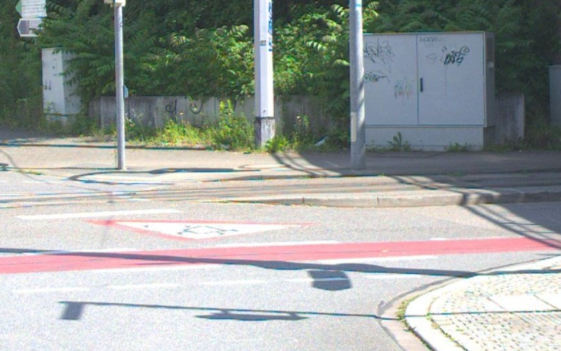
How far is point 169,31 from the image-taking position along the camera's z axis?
38.9 metres

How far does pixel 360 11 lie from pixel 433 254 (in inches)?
737

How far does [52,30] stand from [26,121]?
2.10 metres

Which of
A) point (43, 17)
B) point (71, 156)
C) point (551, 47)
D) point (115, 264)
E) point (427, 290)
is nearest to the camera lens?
point (427, 290)

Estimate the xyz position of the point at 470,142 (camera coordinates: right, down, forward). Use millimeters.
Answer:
(2805, -487, 34228)

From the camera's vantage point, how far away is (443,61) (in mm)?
34358

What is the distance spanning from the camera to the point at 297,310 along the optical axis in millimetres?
14885

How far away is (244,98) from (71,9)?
6.87m

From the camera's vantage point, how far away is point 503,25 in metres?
37.1

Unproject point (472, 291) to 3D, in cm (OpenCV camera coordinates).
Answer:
(134, 80, 1620)

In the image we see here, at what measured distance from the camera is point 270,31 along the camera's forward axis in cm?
3762

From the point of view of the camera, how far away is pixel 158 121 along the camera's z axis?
36.7 metres

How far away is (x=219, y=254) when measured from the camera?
60.2ft

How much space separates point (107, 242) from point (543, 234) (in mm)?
4264

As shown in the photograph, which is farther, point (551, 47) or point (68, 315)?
point (551, 47)

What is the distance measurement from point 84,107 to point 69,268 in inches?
800

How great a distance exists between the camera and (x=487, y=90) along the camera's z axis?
3412 cm

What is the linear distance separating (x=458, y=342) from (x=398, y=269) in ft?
15.3

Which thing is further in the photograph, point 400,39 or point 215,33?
point 215,33

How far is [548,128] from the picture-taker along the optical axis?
34769 mm

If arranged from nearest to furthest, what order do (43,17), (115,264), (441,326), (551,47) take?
(441,326) < (115,264) < (551,47) < (43,17)

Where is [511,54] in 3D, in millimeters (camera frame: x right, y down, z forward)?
(3394, -1772, 34110)

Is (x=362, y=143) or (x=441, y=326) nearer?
(x=441, y=326)
